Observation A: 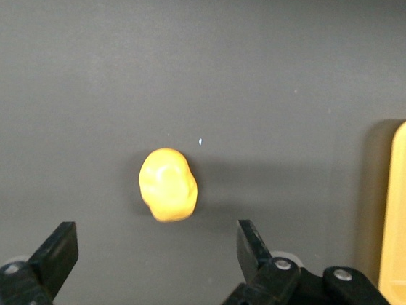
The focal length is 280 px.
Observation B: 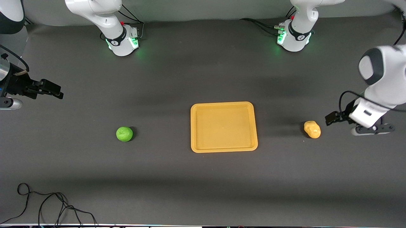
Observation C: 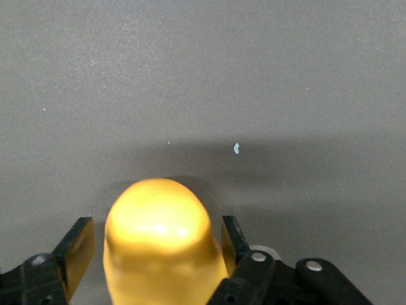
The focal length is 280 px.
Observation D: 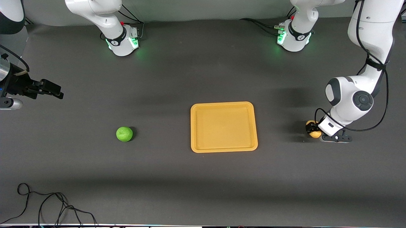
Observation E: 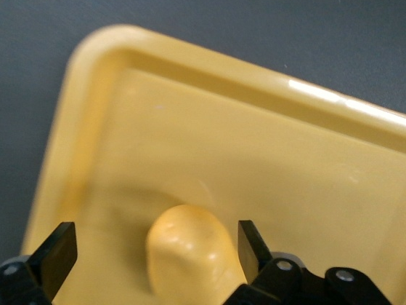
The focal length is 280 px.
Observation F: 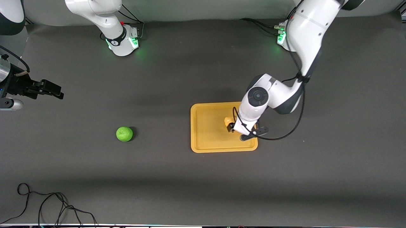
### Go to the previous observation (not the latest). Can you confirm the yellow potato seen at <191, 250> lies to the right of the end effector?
Yes

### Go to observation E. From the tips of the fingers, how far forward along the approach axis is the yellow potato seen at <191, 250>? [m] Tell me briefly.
0.010 meters or so.

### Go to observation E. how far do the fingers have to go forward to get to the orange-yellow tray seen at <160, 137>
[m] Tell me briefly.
It's 0.050 meters.

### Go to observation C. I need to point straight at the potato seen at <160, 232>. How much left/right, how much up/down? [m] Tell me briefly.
Move the gripper 0.003 meters right and 0.021 meters up.

